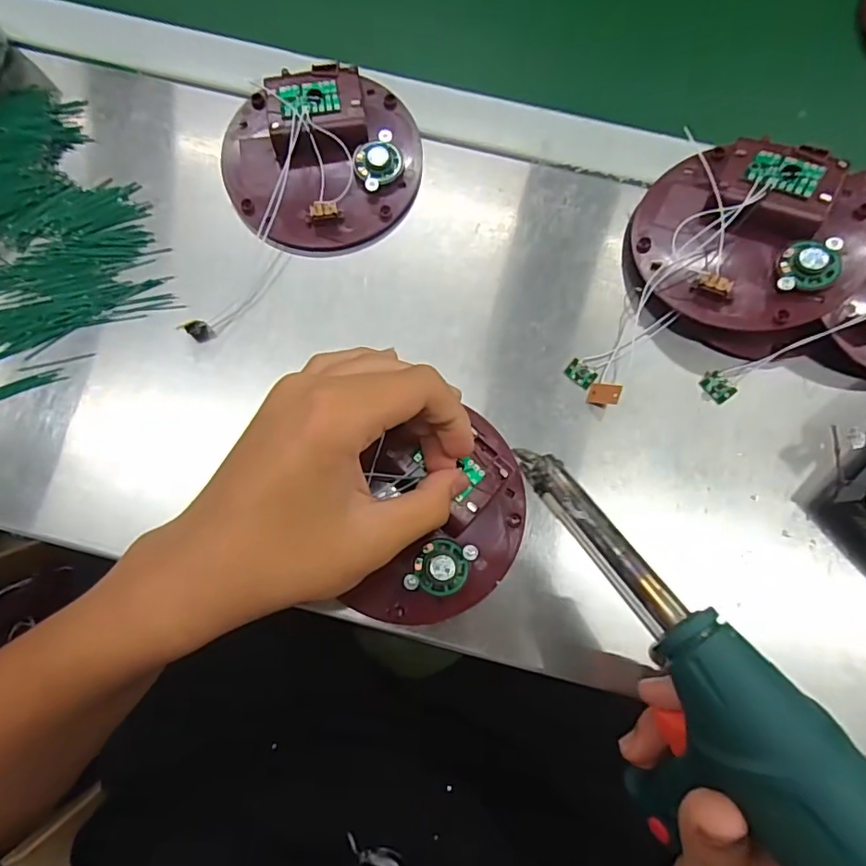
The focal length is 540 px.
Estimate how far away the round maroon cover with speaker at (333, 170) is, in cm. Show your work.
Edge pixels: (220, 158), (422, 158)
Physical span ≈ 12.3 cm
Span in pixels = 422 − 220 = 202 px
Depth = focal length × physical span / span in pixels = 540 × 12.3 / 202 = 32.9 cm
